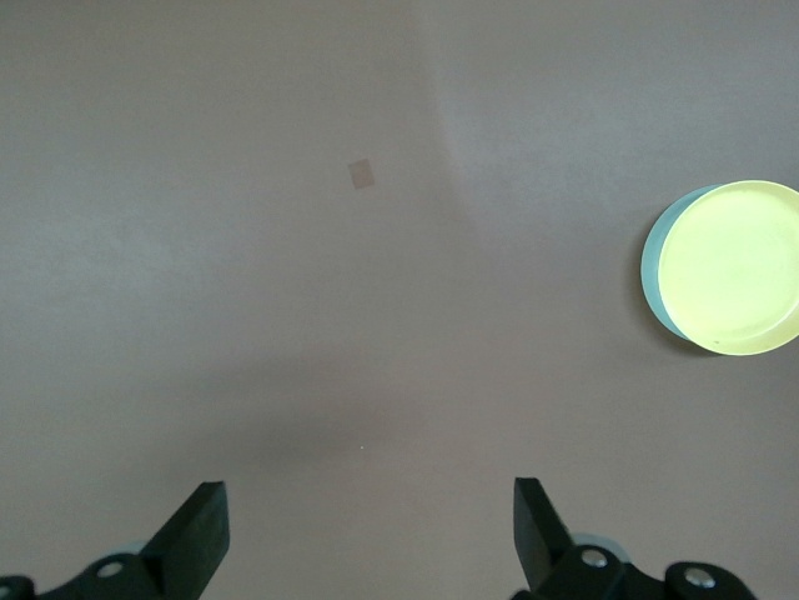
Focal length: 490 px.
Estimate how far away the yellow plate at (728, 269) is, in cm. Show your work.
Real span ≈ 18.6 cm
Edges: (728, 184), (728, 354)
Span in pixels = 354 − 184 = 170 px
Depth = focal length × real span ÷ span in pixels = 490 × 18.6 ÷ 170 = 53.6 cm
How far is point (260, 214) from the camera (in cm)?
55.1
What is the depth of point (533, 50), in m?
0.523
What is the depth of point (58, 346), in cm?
57.6
